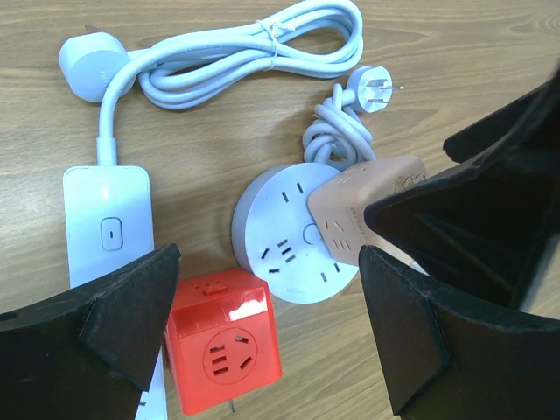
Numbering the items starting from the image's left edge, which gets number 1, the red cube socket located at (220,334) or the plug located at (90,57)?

the plug

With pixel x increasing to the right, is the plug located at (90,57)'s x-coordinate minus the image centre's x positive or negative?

negative

